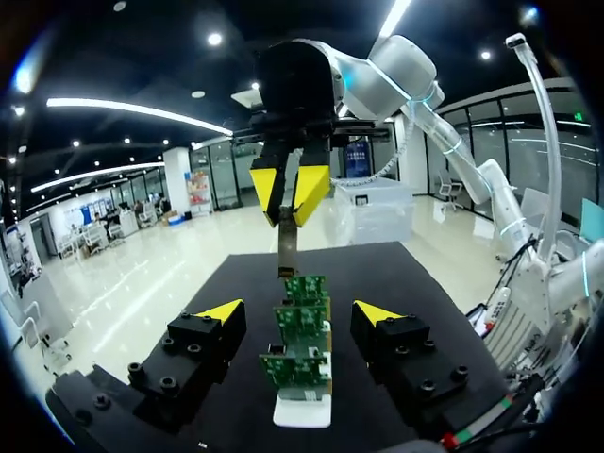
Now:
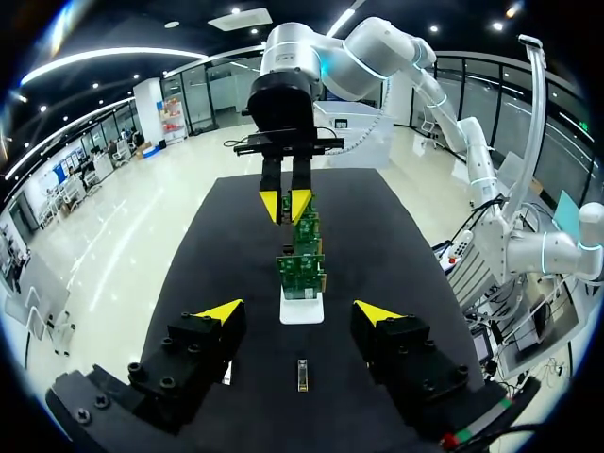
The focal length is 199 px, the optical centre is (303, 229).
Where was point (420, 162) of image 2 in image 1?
[442, 229]
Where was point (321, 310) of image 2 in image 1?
[329, 412]
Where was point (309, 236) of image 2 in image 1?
[314, 327]
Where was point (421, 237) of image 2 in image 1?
[455, 309]
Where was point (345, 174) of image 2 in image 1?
[366, 250]
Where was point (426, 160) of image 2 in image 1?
[447, 226]
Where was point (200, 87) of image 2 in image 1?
[226, 164]
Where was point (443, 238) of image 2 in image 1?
[475, 302]
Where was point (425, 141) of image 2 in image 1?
[444, 205]
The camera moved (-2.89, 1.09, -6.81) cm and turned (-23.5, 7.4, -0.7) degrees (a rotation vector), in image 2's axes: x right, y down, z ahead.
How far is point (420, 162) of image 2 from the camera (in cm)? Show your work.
Same point in image 1: (442, 229)
Lens distortion: too large to triangulate
Depth ≈ 297.7 cm
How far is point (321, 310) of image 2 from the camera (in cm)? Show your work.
Same point in image 1: (329, 412)
Lens distortion: too large to triangulate
Depth ≈ 34.8 cm
